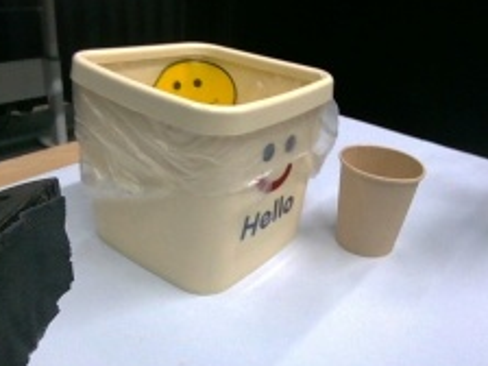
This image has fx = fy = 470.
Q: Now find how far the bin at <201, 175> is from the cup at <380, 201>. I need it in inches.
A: 6.3 inches
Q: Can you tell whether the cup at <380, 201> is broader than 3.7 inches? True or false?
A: false
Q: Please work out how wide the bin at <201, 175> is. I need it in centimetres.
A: 19.1 centimetres
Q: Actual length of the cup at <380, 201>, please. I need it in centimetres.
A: 10.2 centimetres
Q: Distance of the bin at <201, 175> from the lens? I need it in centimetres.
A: 30.4 centimetres
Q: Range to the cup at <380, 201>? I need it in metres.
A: 0.385 metres
